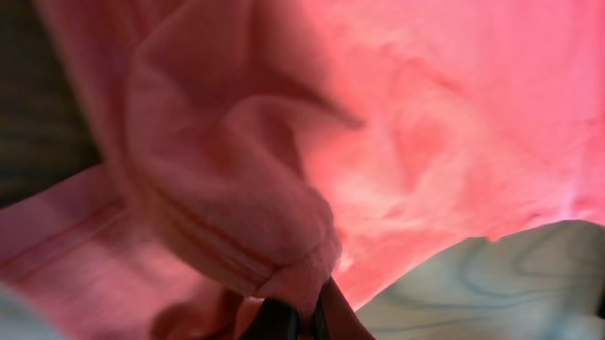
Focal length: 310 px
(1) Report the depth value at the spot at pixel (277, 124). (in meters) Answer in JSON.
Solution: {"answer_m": 0.117}
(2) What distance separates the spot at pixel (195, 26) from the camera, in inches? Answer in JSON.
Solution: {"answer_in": 3.6}
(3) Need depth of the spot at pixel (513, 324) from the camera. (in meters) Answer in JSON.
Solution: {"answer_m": 0.322}
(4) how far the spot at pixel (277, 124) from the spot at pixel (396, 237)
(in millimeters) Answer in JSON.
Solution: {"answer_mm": 98}
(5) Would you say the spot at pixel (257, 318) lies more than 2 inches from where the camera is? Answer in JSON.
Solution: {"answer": true}
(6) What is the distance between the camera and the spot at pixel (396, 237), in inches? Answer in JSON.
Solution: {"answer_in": 6.7}
